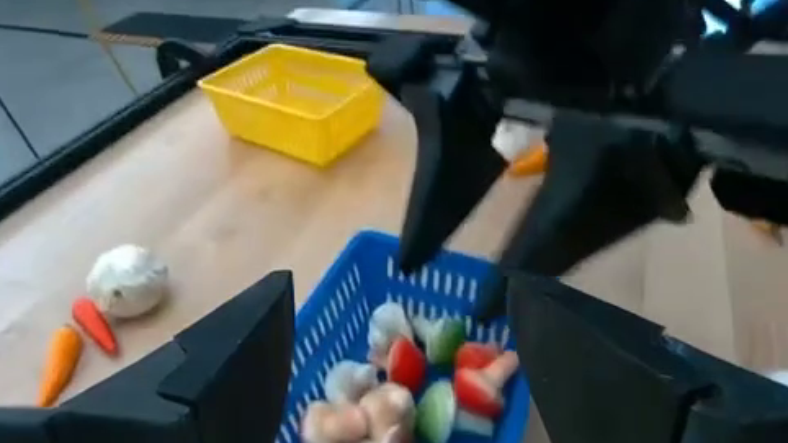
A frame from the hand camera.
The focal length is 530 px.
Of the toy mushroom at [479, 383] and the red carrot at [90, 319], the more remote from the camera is the red carrot.
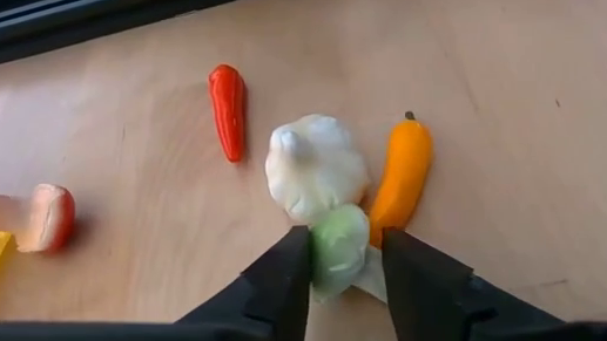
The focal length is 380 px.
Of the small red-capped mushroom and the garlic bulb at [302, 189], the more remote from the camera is the small red-capped mushroom.
